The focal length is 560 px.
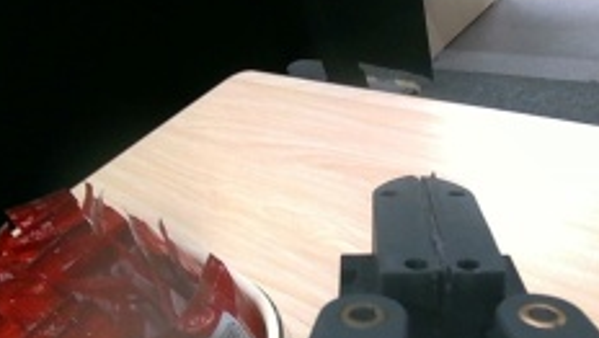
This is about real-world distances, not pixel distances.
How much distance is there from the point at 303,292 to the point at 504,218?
0.14 m

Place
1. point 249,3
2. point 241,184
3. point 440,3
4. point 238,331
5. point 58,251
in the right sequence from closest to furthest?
point 238,331, point 58,251, point 241,184, point 249,3, point 440,3

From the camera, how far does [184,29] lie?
153.3 centimetres

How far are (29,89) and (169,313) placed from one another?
1.26 m

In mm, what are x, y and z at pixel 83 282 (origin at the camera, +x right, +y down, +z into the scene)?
(-70, 38, 193)

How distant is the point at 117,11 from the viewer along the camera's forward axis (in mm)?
1394

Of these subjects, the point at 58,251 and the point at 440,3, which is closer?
the point at 58,251

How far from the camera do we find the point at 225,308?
16.7cm

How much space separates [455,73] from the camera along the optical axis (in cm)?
192.4

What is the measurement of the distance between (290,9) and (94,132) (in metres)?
0.74

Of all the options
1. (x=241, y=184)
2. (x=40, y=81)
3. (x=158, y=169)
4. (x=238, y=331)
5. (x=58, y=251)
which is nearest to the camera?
(x=238, y=331)

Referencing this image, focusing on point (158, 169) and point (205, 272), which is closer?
point (205, 272)

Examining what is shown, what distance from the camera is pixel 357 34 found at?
5.525ft

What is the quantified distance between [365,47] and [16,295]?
5.152 ft

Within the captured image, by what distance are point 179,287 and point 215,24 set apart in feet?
4.94

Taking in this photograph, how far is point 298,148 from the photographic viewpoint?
52.8 centimetres

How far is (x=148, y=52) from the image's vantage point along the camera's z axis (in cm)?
146.6

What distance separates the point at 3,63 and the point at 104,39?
226mm

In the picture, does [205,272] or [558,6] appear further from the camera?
[558,6]

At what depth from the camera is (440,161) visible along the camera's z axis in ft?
1.43

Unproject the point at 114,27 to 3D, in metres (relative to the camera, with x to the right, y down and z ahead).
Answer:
(-0.428, -0.333, 1.396)

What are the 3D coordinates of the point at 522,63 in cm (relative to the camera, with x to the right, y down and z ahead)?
(74.8, -35.5, 181.5)

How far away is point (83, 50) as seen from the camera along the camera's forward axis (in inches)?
53.26
